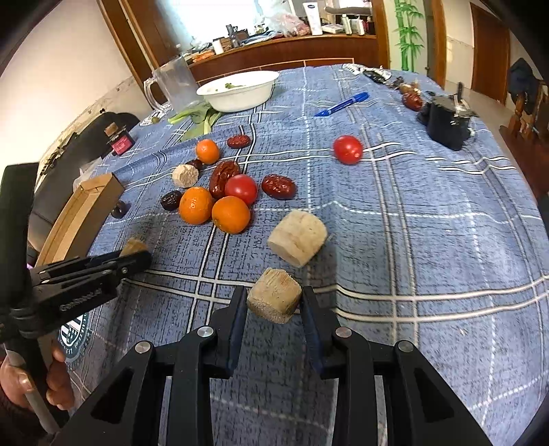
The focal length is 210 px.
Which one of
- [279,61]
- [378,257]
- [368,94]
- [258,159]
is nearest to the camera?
[378,257]

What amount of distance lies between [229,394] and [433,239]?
187 mm

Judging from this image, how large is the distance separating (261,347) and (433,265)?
0.445 feet

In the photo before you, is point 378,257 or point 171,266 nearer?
point 378,257

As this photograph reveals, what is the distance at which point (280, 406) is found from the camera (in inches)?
3.86

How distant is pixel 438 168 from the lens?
157mm

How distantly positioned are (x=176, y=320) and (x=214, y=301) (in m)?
0.039

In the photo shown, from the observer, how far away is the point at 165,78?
31.9 centimetres

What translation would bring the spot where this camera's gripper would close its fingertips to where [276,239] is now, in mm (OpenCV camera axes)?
(2, -34, 6)

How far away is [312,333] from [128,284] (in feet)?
0.639

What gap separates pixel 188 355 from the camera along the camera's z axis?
0.060 metres

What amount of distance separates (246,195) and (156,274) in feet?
0.373

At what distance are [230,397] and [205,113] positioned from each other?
0.420m

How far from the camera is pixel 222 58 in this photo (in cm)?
69.7

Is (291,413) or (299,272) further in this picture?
(299,272)

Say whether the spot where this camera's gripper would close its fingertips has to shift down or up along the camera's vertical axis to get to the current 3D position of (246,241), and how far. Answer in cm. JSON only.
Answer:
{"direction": "up", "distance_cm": 3.3}

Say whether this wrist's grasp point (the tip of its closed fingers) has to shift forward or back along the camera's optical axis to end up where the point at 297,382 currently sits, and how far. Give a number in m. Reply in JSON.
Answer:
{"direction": "back", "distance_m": 0.024}

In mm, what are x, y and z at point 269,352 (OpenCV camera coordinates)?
(-1, 74, 120)

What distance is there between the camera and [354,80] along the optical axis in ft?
1.053

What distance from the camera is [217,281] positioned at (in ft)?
0.522

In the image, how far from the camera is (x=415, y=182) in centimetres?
16.0

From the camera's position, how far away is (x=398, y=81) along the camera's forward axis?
0.298 meters

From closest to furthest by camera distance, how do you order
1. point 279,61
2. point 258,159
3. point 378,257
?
point 378,257 → point 258,159 → point 279,61

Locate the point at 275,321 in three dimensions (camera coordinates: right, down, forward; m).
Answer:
(0.002, 0.047, 0.111)

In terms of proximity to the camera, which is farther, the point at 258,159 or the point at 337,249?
the point at 258,159

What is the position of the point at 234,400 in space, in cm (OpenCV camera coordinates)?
(-2.4, 10.7, 10.5)

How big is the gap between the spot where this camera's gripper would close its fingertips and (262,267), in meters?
0.032
